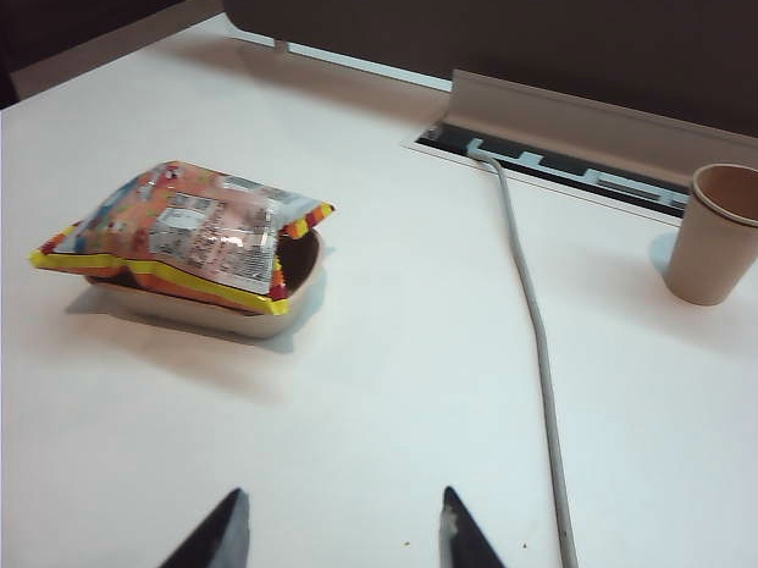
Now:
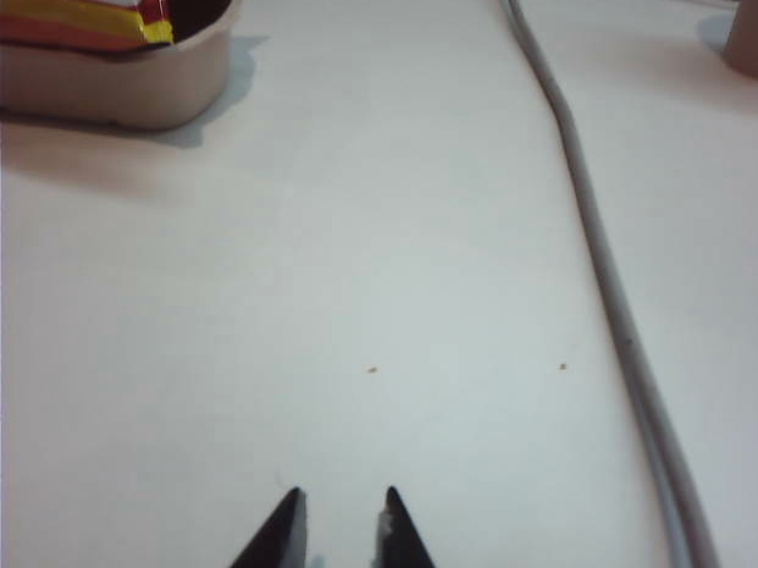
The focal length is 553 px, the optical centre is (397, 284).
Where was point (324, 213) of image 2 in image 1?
[375, 415]
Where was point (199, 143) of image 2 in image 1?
[291, 350]
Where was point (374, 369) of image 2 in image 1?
[406, 543]
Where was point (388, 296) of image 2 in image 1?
[417, 487]
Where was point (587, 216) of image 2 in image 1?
[549, 426]
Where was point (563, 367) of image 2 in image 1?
[525, 546]
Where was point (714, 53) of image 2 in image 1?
[658, 272]
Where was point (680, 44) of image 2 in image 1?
[633, 264]
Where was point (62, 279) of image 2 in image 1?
[212, 464]
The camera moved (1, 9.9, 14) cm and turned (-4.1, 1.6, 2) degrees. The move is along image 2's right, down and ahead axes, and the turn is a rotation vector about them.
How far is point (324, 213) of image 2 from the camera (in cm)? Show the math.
Match in image 1: (375, 415)
Lens distortion: small
With the camera's turn undone = (375, 415) rotated by (4.1, -1.6, -2) degrees = (364, 375)
Disparity in y = 375 - 213 = 162 px
Pixels from centre = 375 - 284 = 91 px
Depth = (focal length · move down - pixels from centre · move ahead) / disparity = (553 · 9.9 - 91 · 14) / 162 = (5474.7 - 1274) / 162 = 4200.7 / 162 = 25.9 cm
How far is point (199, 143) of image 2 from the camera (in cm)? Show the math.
Match in image 1: (291, 350)
Lens distortion: small
With the camera's turn undone = (291, 350) rotated by (4.1, -1.6, -2) degrees = (277, 314)
Disparity in y = 314 - 143 = 171 px
Pixels from centre = 314 - 284 = 30 px
Depth = (focal length · move down - pixels from centre · move ahead) / disparity = (553 · 9.9 - 30 · 14) / 171 = (5474.7 - 420) / 171 = 5054.7 / 171 = 29.6 cm
